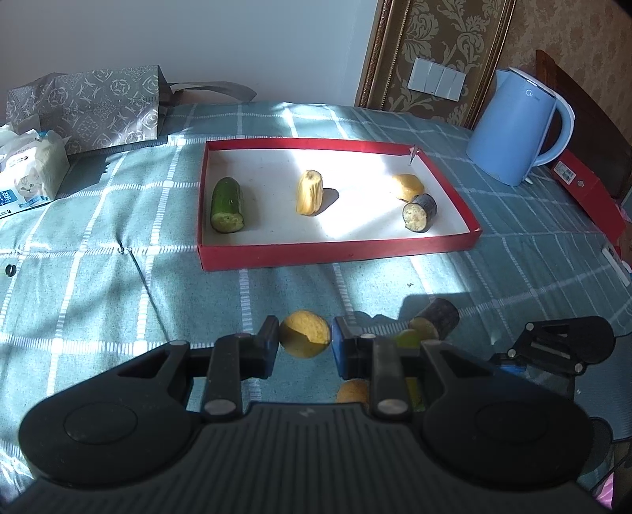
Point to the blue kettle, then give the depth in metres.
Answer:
(509,131), 0.439 metres

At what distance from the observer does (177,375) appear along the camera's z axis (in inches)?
2.94

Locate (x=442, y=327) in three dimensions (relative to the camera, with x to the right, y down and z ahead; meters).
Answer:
(0.113, 0.064, 0.220)

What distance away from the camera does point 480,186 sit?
462 millimetres

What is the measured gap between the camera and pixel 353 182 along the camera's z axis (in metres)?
0.37

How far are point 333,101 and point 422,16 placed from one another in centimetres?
33.7

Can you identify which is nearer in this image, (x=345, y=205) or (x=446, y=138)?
(x=345, y=205)

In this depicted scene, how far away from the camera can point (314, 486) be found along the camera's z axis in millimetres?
38

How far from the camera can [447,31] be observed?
514mm

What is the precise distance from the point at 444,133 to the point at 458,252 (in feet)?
1.30

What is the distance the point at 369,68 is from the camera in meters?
0.57

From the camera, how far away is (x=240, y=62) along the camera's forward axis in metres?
0.58

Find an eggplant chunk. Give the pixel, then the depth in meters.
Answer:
(419, 211), 0.316 meters

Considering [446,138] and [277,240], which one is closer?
[277,240]

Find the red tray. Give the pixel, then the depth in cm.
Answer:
(336, 253), 27.3 cm

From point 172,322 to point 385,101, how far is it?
68.7 centimetres

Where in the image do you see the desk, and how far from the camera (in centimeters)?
(98,276), 22.9 centimeters

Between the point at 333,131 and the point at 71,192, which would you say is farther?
the point at 333,131

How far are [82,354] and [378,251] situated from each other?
28.7cm

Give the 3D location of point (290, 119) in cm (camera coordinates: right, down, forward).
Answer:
(-2.9, -23.4, 48.9)

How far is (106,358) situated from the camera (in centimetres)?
18.2
